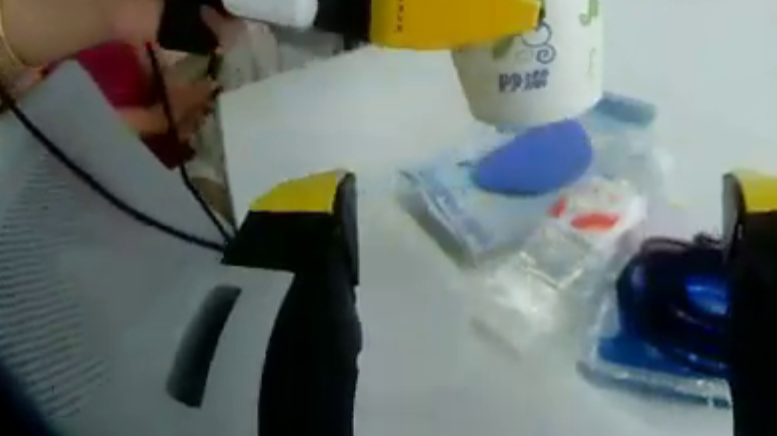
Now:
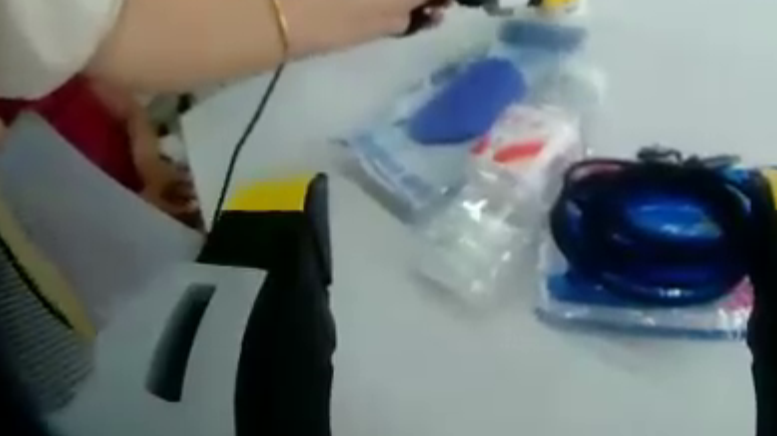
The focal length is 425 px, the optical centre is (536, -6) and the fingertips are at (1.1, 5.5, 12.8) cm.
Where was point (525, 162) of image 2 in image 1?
[598, 232]
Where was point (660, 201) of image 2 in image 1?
[710, 282]
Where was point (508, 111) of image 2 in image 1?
[583, 178]
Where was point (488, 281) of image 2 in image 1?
[541, 334]
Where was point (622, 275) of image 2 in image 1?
[683, 348]
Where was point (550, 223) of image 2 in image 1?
[616, 292]
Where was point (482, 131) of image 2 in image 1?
[550, 190]
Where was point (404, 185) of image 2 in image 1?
[464, 228]
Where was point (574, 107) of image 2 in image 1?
[642, 185]
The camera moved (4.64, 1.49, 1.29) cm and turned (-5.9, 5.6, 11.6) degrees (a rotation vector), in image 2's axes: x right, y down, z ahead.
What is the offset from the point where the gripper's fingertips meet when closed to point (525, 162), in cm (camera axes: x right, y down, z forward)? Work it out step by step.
In image 1: (598, 232)
Lens distortion: too large to triangulate
Estimated depth ≈ 21.7 cm
Right of the camera ≈ -0.6 cm
Down from the camera ≈ 9.1 cm
Offset = (right, down, depth) - fingertips = (-0.6, 9.1, 21.7) - (1.1, 5.5, 12.8) = (-1.7, 3.6, 8.9) cm
Is that point where the fingertips would close? no
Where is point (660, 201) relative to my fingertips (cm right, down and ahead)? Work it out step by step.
In image 1: (710, 282)
Lens distortion: too large to triangulate
Estimated depth ≈ 20.5 cm
Right of the camera ≈ 6.7 cm
Down from the camera ≈ 11.3 cm
Offset = (right, down, depth) - fingertips = (6.7, 11.3, 20.5) - (1.1, 5.5, 12.8) = (5.6, 5.8, 7.7) cm
Is that point where the fingertips would close? no
